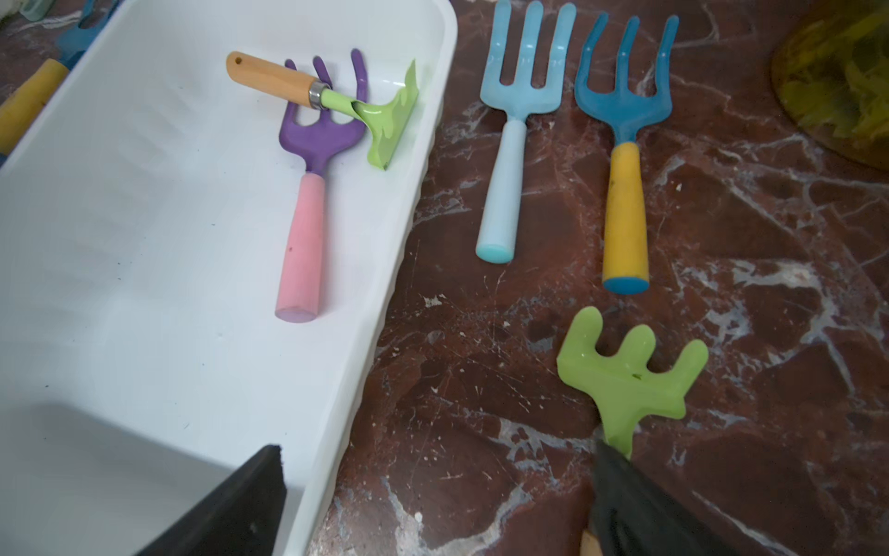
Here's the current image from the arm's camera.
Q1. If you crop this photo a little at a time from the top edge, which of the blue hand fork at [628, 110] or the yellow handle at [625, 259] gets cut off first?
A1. The blue hand fork.

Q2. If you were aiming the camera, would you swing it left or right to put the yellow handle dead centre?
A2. Right.

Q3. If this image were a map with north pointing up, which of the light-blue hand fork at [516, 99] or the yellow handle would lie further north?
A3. The light-blue hand fork.

